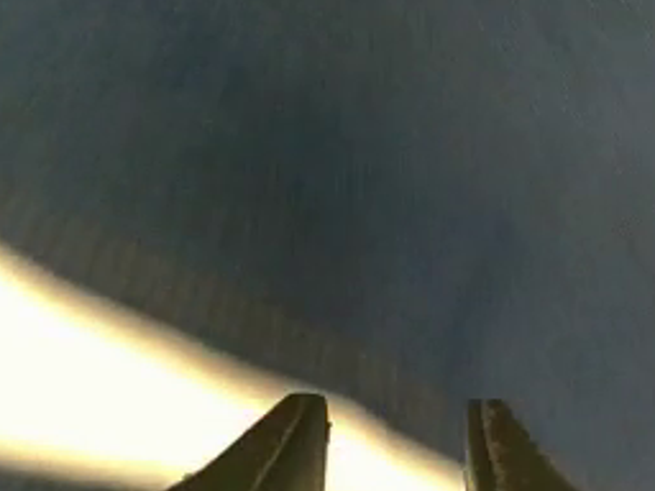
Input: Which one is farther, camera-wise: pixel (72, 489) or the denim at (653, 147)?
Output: Pixel (72, 489).
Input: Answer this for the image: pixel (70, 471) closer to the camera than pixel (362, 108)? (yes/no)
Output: No.
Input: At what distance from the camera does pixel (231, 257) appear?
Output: 220 millimeters.
